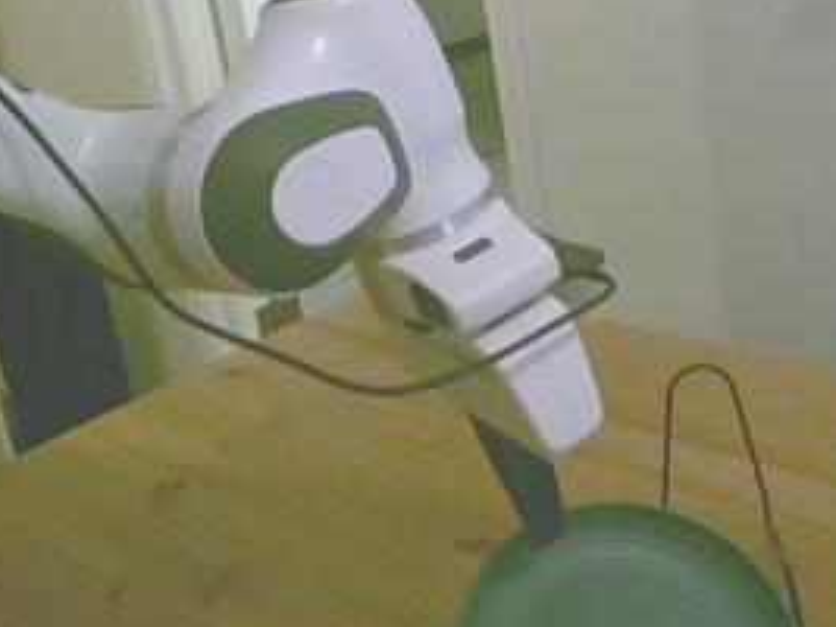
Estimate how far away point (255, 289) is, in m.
0.56
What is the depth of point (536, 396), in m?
0.60
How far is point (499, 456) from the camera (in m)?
0.71
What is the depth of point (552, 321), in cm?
61.3
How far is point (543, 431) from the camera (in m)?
0.60
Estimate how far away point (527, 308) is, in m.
0.62
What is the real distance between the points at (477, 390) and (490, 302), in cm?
8.8
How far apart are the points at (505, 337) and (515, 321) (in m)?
0.01
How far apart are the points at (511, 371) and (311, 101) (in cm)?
16.3
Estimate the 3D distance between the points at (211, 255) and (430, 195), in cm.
12.2
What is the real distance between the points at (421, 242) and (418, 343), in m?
0.12
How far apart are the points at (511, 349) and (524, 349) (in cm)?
0.6
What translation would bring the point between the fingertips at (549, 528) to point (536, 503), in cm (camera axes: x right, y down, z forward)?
-0.7, -2.2, -2.2
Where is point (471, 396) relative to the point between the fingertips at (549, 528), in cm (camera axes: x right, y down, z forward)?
-4.2, -9.0, -5.2
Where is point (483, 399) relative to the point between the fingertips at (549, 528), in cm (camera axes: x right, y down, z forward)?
-3.4, -9.2, -7.0
